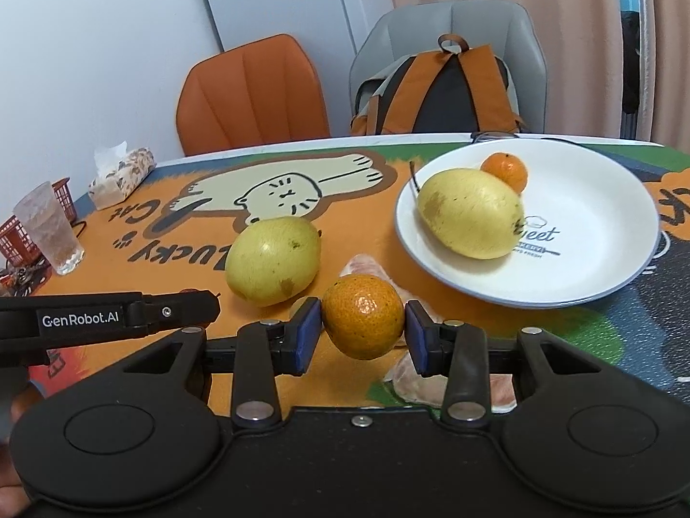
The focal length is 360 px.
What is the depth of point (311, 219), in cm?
36.3
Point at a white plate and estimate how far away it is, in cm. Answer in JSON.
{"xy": [593, 230], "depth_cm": 24.6}
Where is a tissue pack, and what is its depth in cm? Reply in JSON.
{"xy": [120, 177], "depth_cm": 54.6}
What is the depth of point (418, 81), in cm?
69.2
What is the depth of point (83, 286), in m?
0.358
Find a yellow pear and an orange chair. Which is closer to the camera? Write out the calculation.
Yellow pear: at (470, 213), depth ≈ 22.3 cm
Orange chair: at (255, 95), depth ≈ 105.5 cm
Depths: 22.3 < 105.5
Answer: yellow pear
